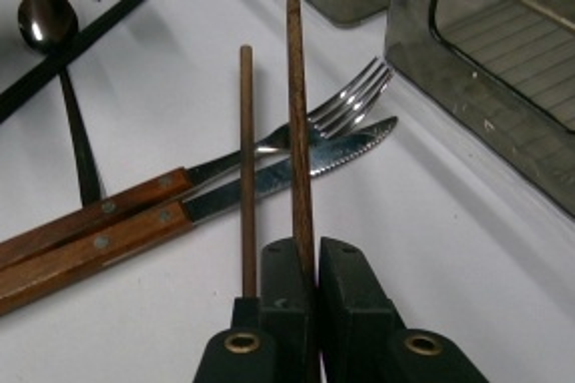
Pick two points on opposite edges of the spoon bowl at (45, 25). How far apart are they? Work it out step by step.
Actual size ~ 3.4 cm
Opposite edges: (19, 27), (77, 27)
Size in pixels = 77 - 19 = 58 px
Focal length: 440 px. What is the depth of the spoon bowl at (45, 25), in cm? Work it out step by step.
Depth = focal length * actual size / size in pixels = 440 * 3.4 / 58 = 25.8 cm
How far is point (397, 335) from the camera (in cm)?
7.1
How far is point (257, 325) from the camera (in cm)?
7.9
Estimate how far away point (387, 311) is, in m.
0.07
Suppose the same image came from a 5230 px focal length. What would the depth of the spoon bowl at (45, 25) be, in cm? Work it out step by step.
Depth = focal length * actual size / size in pixels = 5230 * 3.4 / 58 = 306.6 cm
